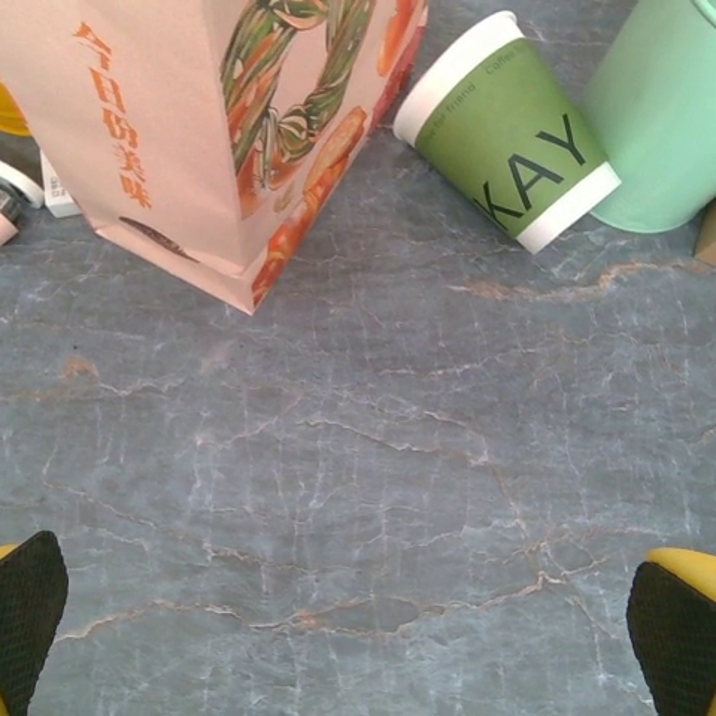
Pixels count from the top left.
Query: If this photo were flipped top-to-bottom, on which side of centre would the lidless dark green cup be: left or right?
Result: right
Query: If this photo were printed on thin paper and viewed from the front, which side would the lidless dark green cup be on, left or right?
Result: right
